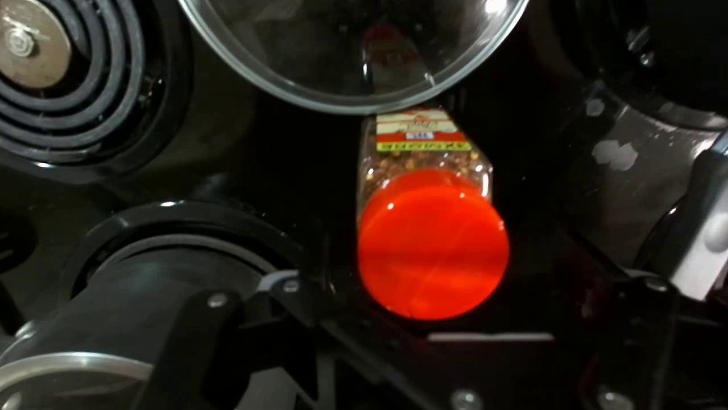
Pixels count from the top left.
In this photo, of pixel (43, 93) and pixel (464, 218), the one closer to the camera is pixel (464, 218).
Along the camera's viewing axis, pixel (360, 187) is 17.9 cm out.
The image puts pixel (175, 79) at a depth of 26.9 cm.
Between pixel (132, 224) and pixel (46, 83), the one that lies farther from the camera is pixel (132, 224).
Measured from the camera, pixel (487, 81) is 27.5 cm away.
